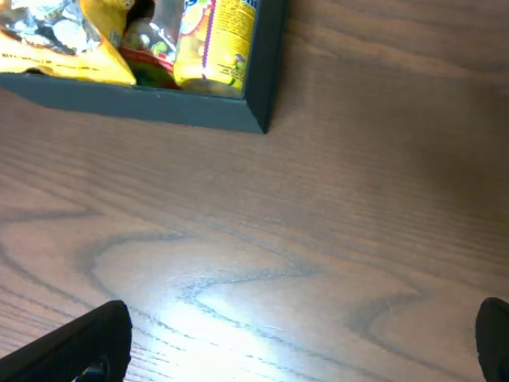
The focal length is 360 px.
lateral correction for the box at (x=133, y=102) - Left 4.9 in.
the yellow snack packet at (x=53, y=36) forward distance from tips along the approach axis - 7.5 in.
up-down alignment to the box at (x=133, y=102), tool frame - Up 1.0 in.
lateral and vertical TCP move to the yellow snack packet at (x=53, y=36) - Left 6.6 in; up 2.8 in.
